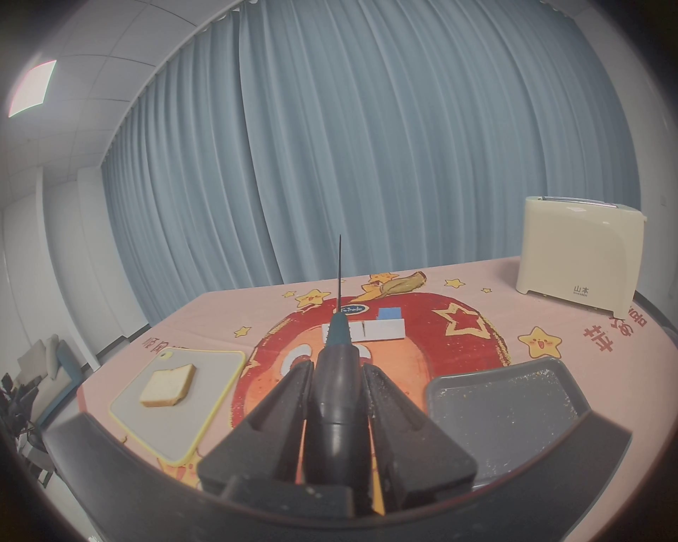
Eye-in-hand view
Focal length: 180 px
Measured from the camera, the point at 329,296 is 40.0 cm away.
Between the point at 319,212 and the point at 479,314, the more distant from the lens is the point at 319,212.
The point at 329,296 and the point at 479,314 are 28.7 cm apart.
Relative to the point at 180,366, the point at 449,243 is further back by 60.6 cm.
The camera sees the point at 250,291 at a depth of 53.3 cm.
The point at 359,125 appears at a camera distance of 72.0 cm.
